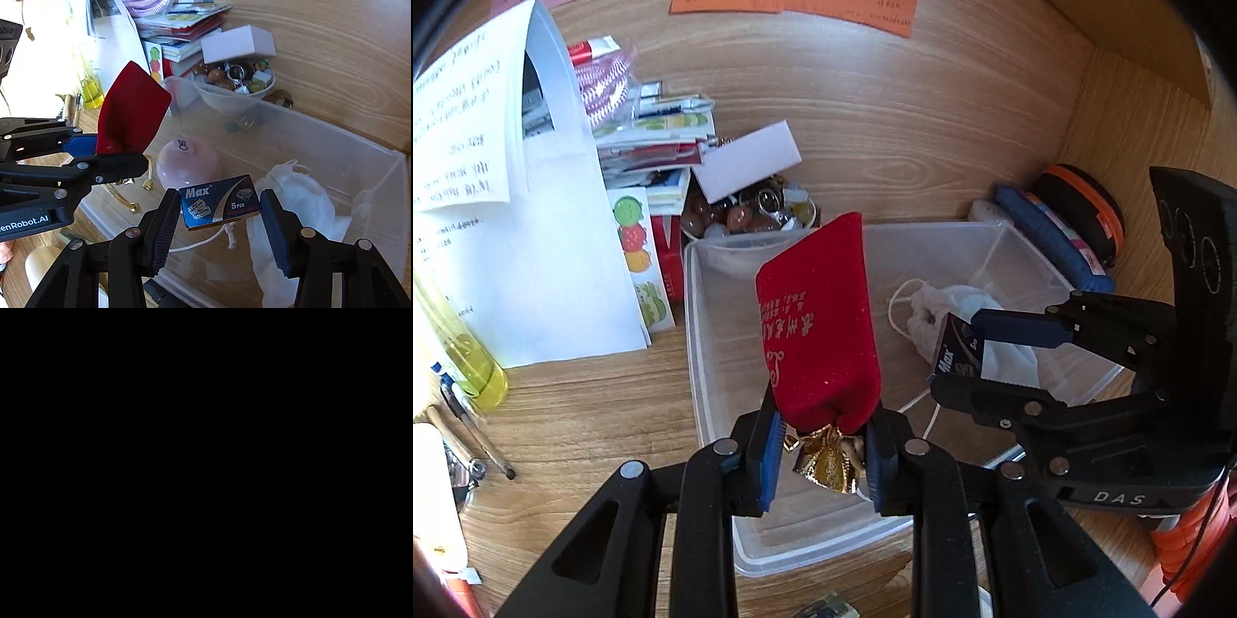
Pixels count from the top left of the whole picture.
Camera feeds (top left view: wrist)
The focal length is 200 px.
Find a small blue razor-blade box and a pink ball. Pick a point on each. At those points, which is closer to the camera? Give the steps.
Small blue razor-blade box: pixel (220, 202), depth ≈ 11.6 cm
Pink ball: pixel (189, 164), depth ≈ 16.5 cm
Compare the depths: 11.6 < 16.5
Answer: small blue razor-blade box
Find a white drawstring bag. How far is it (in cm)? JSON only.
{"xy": [290, 199], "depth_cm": 12.6}
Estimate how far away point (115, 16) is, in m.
0.177
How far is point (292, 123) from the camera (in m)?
0.165
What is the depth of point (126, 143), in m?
0.128
